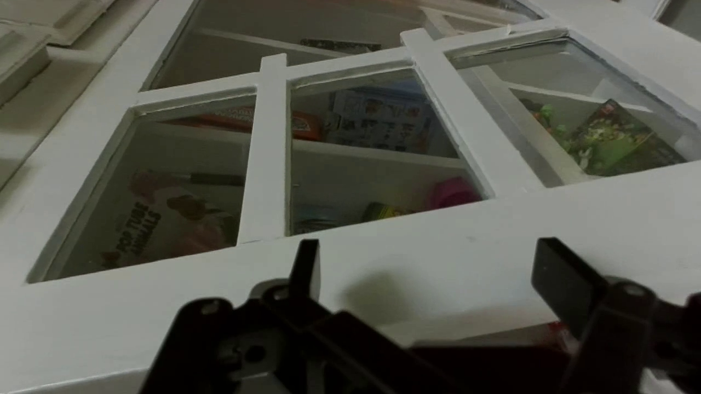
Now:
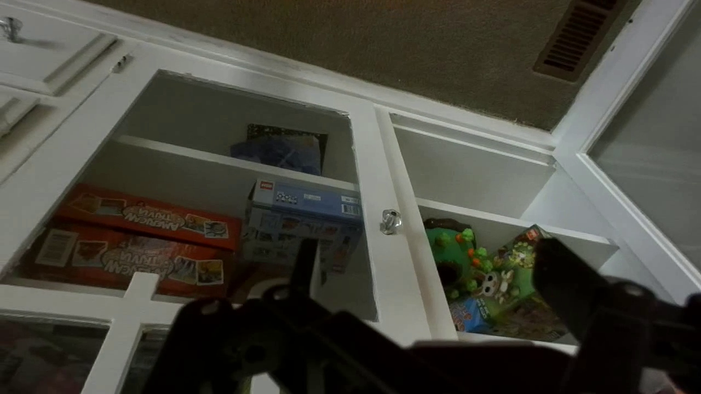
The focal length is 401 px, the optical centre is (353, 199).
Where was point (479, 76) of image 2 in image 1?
out of view
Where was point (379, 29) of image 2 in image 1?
out of view
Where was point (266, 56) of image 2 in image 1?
out of view
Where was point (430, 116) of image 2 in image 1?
[480, 16]
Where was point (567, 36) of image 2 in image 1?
out of view
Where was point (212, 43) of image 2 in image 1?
out of view
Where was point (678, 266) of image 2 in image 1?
out of view
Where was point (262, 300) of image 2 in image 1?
on the gripper
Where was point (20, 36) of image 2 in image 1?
out of view
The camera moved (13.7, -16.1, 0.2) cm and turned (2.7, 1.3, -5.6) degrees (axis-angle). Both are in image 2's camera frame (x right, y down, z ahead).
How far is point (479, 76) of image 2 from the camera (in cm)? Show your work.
Same point in image 1: out of view, so can't triangulate
Estimated depth ≈ 104.3 cm
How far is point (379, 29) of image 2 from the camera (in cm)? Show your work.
Same point in image 1: out of view, so can't triangulate
Estimated depth ≈ 93.9 cm
